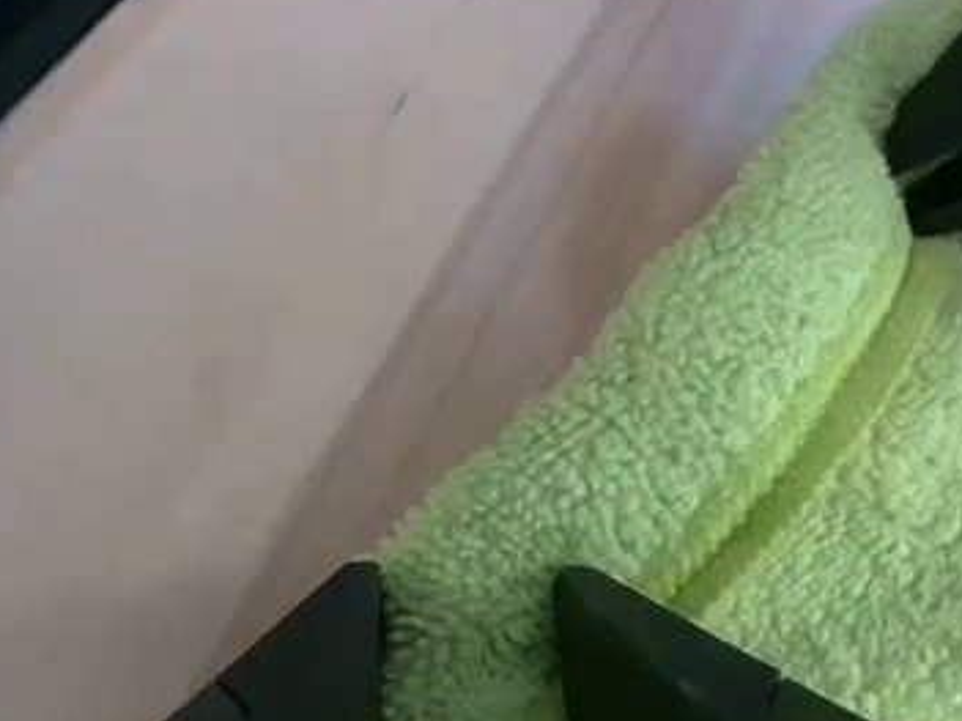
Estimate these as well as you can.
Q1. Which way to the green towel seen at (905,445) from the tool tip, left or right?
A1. right

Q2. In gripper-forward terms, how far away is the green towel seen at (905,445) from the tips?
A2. approx. 0.022 meters

